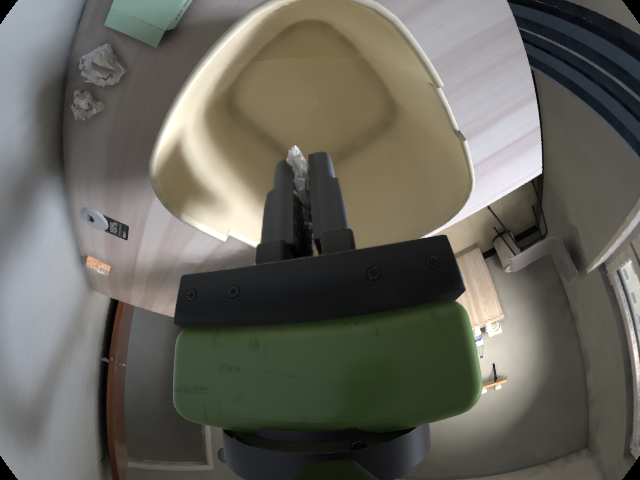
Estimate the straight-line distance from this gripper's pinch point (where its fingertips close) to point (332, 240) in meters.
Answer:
0.060

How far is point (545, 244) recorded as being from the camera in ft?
3.992

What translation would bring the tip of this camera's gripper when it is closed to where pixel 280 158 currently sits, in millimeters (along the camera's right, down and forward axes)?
(-35, -52, 103)

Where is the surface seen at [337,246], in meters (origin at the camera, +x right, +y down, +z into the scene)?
(0.006, 0.002, 0.077)

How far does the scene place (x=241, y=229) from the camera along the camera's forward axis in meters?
0.166

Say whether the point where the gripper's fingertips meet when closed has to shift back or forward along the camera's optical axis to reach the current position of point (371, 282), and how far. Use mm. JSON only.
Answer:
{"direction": "back", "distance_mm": 65}

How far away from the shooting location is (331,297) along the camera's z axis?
62 millimetres

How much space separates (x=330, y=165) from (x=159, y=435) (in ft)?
12.617

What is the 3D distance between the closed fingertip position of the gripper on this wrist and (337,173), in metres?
0.126

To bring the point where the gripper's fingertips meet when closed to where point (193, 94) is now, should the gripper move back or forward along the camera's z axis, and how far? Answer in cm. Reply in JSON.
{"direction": "back", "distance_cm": 4.6}

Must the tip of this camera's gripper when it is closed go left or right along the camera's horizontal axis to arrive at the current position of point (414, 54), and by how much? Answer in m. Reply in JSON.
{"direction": "right", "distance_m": 0.041}

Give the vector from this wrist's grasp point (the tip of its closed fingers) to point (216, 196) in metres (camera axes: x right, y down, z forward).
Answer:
(-0.069, 0.001, 0.029)

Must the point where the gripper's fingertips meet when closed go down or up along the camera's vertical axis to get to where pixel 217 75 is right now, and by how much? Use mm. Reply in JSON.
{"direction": "up", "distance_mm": 55}

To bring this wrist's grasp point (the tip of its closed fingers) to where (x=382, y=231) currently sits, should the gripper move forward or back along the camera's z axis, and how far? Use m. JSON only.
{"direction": "forward", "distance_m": 0.063}

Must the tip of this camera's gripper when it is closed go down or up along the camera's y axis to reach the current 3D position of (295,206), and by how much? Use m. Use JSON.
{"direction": "down", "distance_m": 0.019}

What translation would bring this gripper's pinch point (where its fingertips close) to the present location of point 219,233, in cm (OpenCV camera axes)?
(-6.3, 2.8, 2.2)

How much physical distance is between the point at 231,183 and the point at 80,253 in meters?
0.602

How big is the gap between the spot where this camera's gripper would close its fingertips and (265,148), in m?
0.118

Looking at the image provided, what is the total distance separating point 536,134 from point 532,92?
77 mm

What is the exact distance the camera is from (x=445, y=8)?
0.106 metres
